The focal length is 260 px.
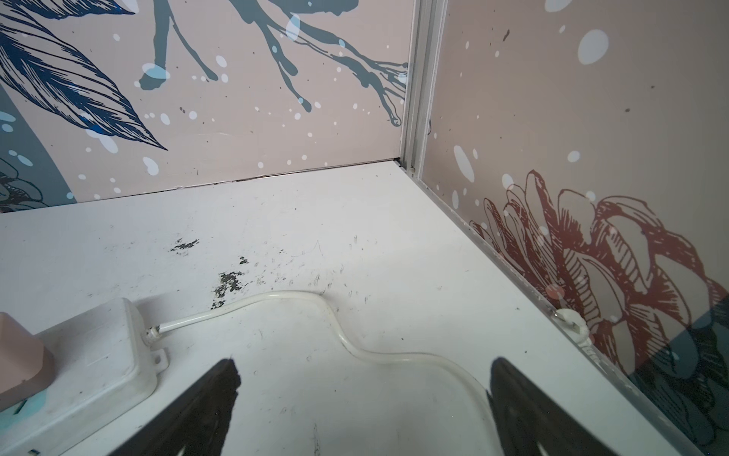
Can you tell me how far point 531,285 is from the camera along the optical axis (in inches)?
12.62

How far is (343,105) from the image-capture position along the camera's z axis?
0.458m

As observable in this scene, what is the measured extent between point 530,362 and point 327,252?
21.1 cm

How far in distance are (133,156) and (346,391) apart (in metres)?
0.457

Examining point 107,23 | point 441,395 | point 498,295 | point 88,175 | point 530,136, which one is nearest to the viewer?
point 441,395

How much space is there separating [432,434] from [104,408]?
8.26 inches

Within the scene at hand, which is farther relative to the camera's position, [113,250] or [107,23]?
[107,23]

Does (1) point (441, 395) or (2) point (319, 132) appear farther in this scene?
(2) point (319, 132)

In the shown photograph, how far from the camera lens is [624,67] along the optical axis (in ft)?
0.638

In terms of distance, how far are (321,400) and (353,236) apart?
6.85 inches

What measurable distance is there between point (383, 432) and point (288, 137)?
1.391ft

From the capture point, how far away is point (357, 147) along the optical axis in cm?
50.8

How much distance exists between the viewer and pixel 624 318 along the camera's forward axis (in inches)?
9.09

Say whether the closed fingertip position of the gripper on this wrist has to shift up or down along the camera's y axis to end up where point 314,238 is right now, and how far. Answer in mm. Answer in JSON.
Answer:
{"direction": "up", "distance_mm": 34}

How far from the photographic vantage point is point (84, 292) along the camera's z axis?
0.248m

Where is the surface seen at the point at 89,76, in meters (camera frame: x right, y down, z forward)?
(-0.364, -0.183, 0.338)

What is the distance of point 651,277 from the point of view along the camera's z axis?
0.676ft

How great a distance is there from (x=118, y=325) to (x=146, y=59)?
34.0cm

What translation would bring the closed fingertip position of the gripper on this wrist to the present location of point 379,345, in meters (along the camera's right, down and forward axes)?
(0.014, 0.044, 0.118)

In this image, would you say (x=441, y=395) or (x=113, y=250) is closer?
(x=441, y=395)

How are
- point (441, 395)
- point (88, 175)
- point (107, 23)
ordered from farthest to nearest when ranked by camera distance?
point (88, 175) > point (107, 23) > point (441, 395)

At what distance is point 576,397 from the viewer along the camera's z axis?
0.185 meters

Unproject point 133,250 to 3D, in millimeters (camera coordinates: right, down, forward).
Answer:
(-263, 29, 292)

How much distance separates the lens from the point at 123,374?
166 mm

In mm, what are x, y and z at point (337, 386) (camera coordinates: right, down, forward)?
(-19, 112, 188)

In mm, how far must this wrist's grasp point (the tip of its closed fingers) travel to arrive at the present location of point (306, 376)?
121

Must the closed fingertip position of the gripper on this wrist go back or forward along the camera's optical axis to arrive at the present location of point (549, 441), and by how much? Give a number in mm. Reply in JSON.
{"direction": "back", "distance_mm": 30}
